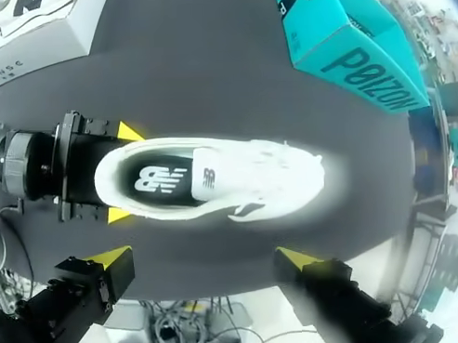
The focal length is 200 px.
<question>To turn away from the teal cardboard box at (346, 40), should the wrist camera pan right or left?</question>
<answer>Left</answer>
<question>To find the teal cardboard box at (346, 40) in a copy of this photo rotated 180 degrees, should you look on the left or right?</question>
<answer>Left</answer>
